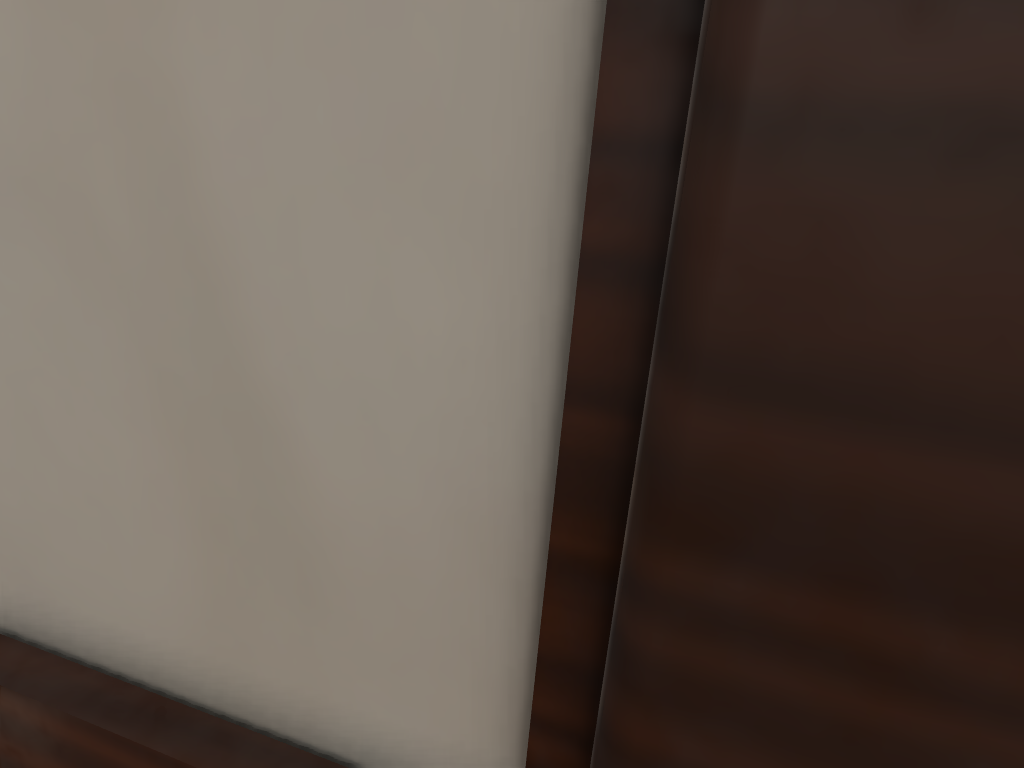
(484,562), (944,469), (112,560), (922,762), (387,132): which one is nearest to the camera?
(944,469)

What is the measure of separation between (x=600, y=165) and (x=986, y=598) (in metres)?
0.17

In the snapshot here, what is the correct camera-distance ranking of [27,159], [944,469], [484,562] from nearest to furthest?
[944,469], [484,562], [27,159]

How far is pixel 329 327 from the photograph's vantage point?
0.843ft

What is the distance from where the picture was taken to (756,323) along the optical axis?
0.496 ft

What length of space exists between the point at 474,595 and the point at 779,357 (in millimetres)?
186

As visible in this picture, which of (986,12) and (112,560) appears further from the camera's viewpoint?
(112,560)

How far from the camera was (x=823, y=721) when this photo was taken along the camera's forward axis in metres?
0.17

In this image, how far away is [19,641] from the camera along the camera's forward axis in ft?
1.29

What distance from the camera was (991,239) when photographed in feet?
0.43

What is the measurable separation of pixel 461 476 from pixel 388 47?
0.18 metres

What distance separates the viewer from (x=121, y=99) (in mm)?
259

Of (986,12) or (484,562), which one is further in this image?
(484,562)

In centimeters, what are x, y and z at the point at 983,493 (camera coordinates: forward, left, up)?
(14.5, -12.3, -2.9)

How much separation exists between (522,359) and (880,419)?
5.03 inches

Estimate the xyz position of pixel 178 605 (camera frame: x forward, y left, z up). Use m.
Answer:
(0.340, 0.204, -0.135)

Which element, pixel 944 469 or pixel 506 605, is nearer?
pixel 944 469

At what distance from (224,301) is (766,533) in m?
0.26

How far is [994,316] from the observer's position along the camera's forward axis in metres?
0.14

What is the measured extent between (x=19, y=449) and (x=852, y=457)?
0.45m

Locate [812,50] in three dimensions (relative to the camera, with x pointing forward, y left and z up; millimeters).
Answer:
(132, -71, 79)

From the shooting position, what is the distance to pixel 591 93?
199mm

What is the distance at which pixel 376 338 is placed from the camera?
25.1 cm
